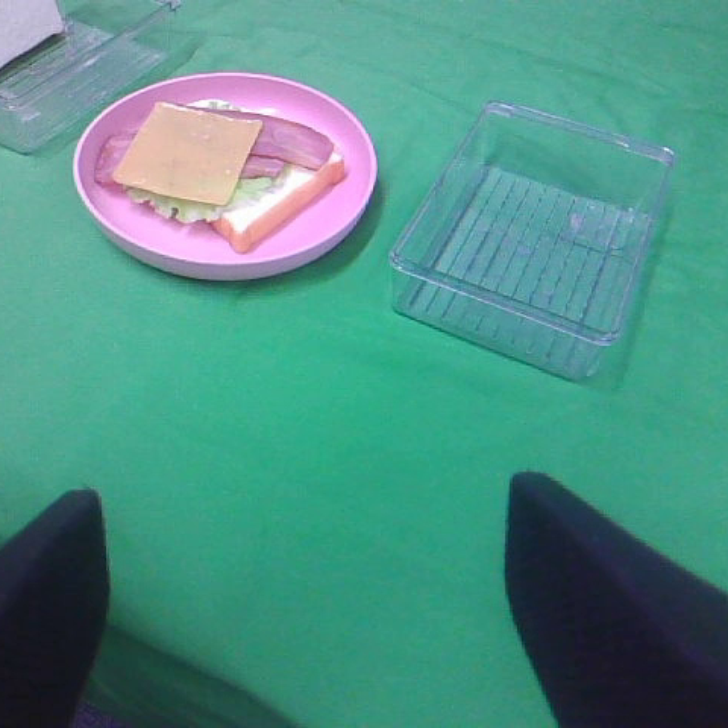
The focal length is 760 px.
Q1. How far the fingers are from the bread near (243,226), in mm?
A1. 375 mm

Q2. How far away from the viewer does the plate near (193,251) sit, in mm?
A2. 486 mm

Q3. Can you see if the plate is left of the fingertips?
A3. yes

